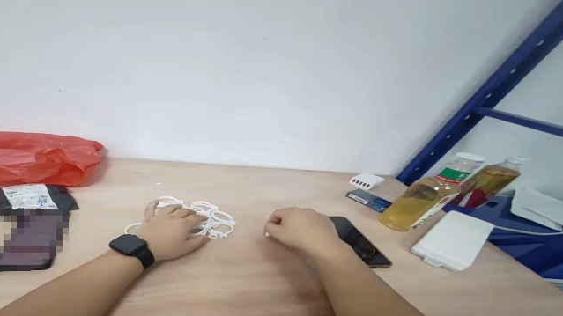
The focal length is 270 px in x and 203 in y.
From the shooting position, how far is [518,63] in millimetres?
817

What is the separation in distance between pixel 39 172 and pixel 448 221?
0.858 metres

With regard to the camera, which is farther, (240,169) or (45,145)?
(240,169)

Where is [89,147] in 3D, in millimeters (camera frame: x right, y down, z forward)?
(-450, -53, 580)

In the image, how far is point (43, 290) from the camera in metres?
0.191

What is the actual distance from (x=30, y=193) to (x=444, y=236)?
80.3cm

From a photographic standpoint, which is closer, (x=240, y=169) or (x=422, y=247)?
(x=422, y=247)

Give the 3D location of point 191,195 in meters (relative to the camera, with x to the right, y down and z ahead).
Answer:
(-0.187, 0.101, 0.568)

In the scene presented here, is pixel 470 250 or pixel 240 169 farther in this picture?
pixel 240 169

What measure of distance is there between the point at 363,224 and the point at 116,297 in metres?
0.520

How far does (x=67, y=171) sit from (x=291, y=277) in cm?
51.1

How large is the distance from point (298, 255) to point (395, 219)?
0.922 ft

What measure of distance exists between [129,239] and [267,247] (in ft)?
0.826

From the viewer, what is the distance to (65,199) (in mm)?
428

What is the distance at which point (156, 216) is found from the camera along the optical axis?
38.6cm

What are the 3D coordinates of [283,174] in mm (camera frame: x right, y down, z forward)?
(1, 59, 791)

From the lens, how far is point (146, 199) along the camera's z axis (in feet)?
1.681

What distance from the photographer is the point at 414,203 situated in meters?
0.654

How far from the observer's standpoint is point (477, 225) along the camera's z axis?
71.8 cm

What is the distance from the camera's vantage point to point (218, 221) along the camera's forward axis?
1.568 feet

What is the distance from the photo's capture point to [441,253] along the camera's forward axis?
0.571m
